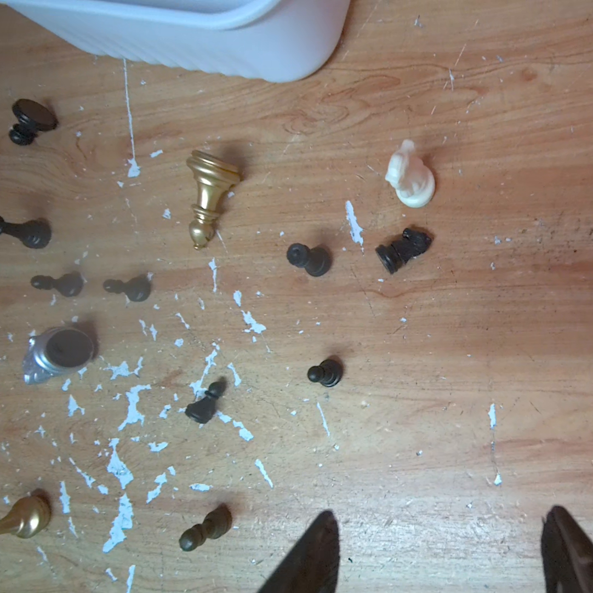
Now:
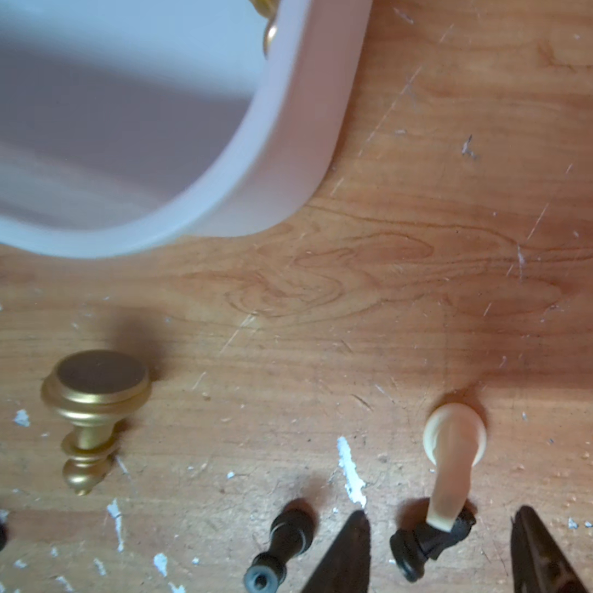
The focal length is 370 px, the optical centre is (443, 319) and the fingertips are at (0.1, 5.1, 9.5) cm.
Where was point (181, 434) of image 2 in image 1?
[254, 212]
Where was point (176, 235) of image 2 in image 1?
[247, 22]
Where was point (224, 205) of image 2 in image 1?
[277, 7]
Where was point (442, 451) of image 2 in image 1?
[408, 194]
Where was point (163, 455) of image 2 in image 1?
[243, 226]
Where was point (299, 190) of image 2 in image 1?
[321, 41]
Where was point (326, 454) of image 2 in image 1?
[339, 213]
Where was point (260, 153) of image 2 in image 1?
out of view
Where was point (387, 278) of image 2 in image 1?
[374, 101]
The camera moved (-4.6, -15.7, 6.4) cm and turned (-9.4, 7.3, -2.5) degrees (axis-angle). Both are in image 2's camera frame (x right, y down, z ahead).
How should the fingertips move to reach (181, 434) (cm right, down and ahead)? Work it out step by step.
In image 1: (254, 212)
Lens distortion: small
With the camera's turn undone = (254, 212) rotated by (9.4, -7.3, 2.5) degrees = (181, 119)
Parallax in y = 119 - 434 = -315 px
Pixels from centre = 119 - 319 = -200 px
Depth = (focal length * move down - pixels from centre * move ahead) / parallax = (370 * (-15.7) - (-200) * 6.4) / (-315) = (-5809 - (-1280)) / (-315) = -4529 / (-315) = 14.4 cm
Right of the camera ≈ -10.2 cm
Down from the camera ≈ 4.2 cm
Offset = (right, down, depth) - fingertips = (-10.2, 4.2, 14.4) - (0.1, 5.1, 9.5) = (-10.3, -0.9, 4.9) cm
Would the fingertips close on that exact spot? no
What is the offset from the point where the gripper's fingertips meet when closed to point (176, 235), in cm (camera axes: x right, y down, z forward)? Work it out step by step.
In image 1: (247, 22)
Lens distortion: small, but non-square pixels can throw off triangulation
Depth by eye ≈ 8.1 cm
Right of the camera = (x - centre x) * depth / focal length = (176 - 443) * 8.1 / 370 = -5.8 cm
Down from the camera = (y - centre y) * depth / focal length = (235 - 319) * 8.1 / 370 = -1.8 cm
Offset = (right, down, depth) - fingertips = (-5.8, -1.8, 8.1) - (0.1, 5.1, 9.5) = (-5.9, -6.9, -1.4) cm
Would the fingertips close on that exact spot? no
